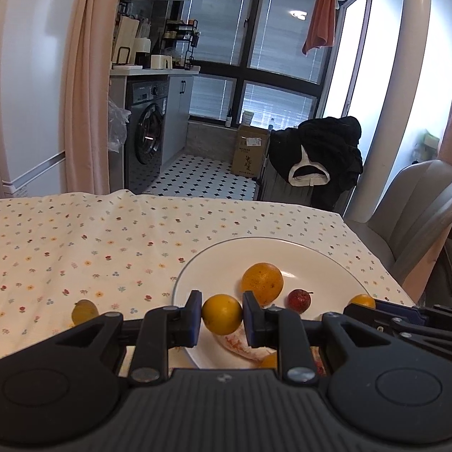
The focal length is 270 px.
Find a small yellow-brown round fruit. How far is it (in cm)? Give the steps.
Location: (221, 310)
Edge pixels: (222, 294), (222, 335)
Size in pixels = 335 - 294 = 41 px
Actual size ~ 2.2 cm
Depth = focal length * actual size / size in pixels = 270 * 2.2 / 41 = 14.5 cm
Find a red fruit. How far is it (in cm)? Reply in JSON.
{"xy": [298, 302], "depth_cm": 25.6}
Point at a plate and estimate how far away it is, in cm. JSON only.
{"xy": [217, 270], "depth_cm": 27.0}
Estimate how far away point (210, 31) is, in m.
2.07
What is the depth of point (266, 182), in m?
1.20
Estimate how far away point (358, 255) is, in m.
0.38
